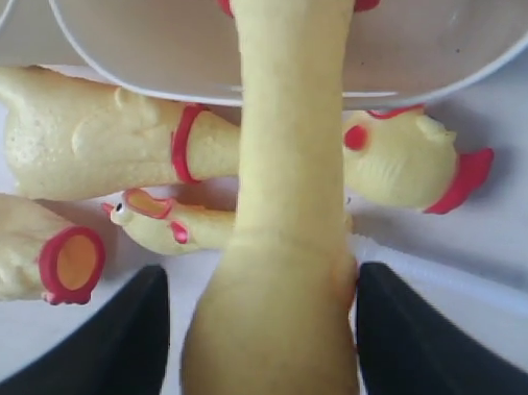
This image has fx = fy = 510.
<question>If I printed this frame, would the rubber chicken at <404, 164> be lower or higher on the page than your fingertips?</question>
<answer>higher</answer>
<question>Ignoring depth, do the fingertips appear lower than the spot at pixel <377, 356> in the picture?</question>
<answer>no</answer>
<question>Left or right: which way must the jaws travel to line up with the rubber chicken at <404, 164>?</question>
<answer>right</answer>
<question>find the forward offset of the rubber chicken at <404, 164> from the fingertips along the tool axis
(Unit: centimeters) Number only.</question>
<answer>13.9</answer>
